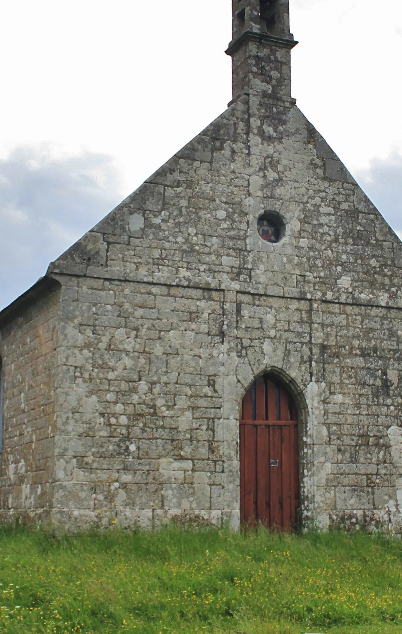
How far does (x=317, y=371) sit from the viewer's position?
53.1 ft

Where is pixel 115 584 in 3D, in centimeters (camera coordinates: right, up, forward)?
(-98, -308, 1091)

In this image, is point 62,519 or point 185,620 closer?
point 185,620

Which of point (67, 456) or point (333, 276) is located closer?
point (67, 456)

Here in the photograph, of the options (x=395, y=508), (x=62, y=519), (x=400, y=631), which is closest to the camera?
(x=400, y=631)

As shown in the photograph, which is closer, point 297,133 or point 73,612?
point 73,612

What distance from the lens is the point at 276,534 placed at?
48.4ft

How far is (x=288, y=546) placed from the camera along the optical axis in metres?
14.0

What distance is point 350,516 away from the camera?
1603 cm

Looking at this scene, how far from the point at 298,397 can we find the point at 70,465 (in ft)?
13.9

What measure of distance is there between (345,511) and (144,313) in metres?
4.91

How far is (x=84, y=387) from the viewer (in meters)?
14.3

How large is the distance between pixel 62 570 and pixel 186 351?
15.1 feet

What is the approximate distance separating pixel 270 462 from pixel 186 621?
231 inches

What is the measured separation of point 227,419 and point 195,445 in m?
0.72

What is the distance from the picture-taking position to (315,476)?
15.9m

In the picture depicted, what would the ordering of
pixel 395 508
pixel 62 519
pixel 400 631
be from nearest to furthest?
pixel 400 631 < pixel 62 519 < pixel 395 508

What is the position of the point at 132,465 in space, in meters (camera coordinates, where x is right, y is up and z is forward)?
(-1.06, -2.29, 14.44)

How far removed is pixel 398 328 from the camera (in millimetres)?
17195

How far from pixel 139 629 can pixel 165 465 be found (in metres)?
5.14

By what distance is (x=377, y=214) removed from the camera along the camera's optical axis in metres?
17.6

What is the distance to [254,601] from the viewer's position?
10763 millimetres

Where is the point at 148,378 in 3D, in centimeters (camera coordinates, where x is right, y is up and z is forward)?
(-84, -97, 1478)
